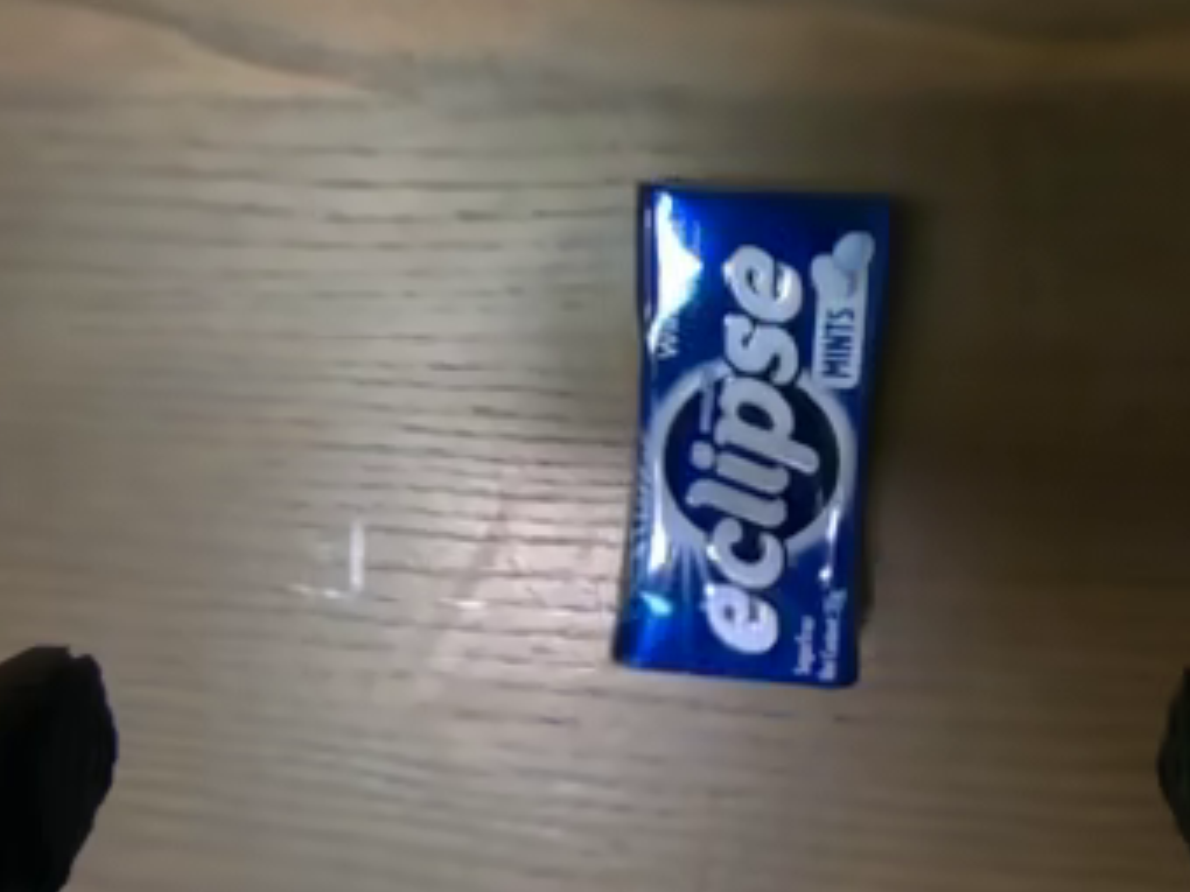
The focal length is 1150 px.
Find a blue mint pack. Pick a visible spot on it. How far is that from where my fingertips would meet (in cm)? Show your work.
Where the fingertips would meet: at (647, 660), depth ≈ 9.9 cm
Blue mint pack: at (764, 264), depth ≈ 17.1 cm
Ahead = object depth - fingertip depth = 17.1 - 9.9 = 7.2 cm
Right of the fingertips ≈ 1.8 cm
Down from the fingertips ≈ -3.7 cm
Total distance = √(ahead² + right² + down²) = √(7.2² + 1.8² + (-3.7)²) = 8.3 cm
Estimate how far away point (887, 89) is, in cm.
18.9
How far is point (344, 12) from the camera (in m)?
0.196
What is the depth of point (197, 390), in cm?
20.4
